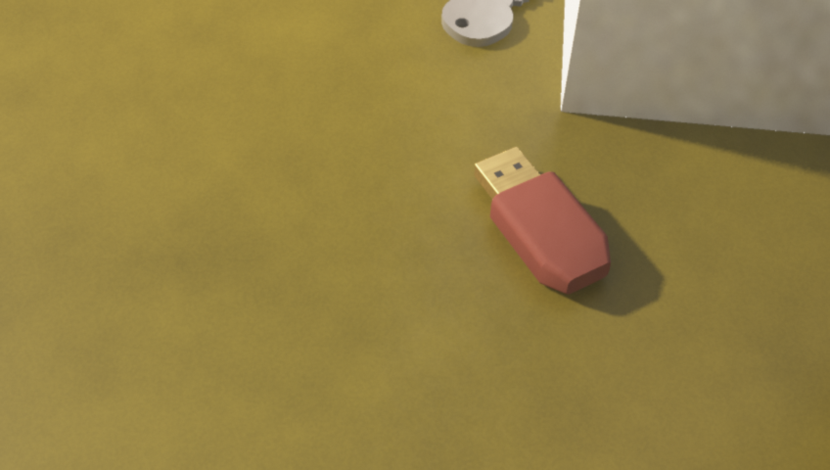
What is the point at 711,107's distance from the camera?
0.27 metres

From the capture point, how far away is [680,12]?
9.59 inches

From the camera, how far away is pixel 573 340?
231 millimetres

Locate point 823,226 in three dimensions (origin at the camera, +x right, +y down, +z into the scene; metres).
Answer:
(0.097, -0.002, 0.251)

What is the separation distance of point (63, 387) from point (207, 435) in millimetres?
34

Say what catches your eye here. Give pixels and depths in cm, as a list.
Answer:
- USB stick (544, 222): 23.9 cm

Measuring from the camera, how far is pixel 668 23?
247 mm

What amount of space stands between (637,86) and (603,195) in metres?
0.03

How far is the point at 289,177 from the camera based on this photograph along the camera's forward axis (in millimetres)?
259

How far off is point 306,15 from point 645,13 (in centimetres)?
9.8

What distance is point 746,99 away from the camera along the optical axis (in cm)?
26.3

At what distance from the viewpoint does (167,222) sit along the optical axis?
250 mm

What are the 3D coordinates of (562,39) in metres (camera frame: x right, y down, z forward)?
(0.041, -0.054, 0.290)

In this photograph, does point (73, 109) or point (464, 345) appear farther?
point (73, 109)

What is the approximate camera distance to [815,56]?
24.9cm

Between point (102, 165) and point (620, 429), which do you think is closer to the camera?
point (620, 429)

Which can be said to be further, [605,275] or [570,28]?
[570,28]

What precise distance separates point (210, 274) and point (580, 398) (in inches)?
3.44
